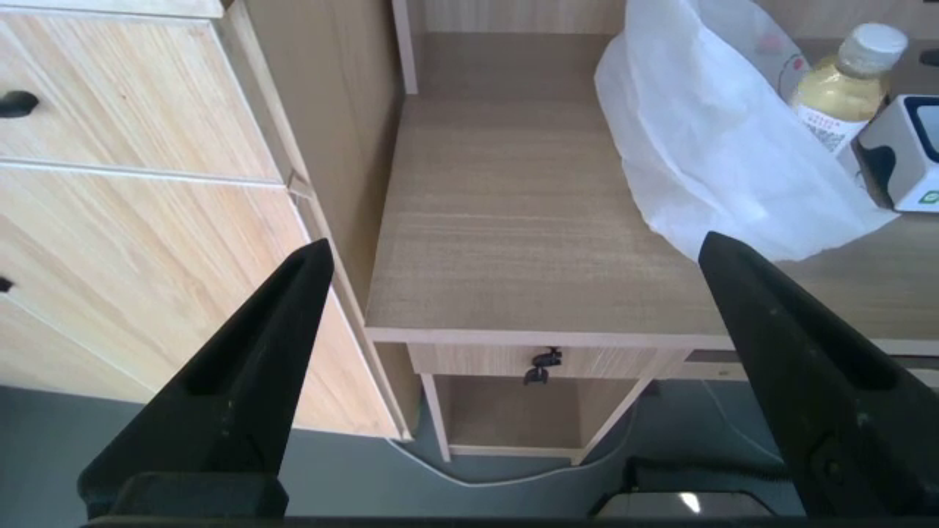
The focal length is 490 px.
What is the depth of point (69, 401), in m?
1.186
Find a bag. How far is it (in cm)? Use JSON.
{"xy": [735, 175], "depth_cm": 43.0}
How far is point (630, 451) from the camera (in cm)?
107.9
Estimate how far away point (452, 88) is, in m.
0.622
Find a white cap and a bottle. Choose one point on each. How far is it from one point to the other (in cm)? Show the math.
White cap: pixel (875, 44), depth ~ 37.7 cm
Bottle: pixel (839, 94), depth ~ 40.5 cm
Offset across the image ~ 2.9 cm
Depth offset = 40.5 - 37.7 = 2.8 cm
Total distance = sqrt(offset across the image**2 + depth offset**2) = sqrt(2.9**2 + 2.8**2) = 4.0 cm
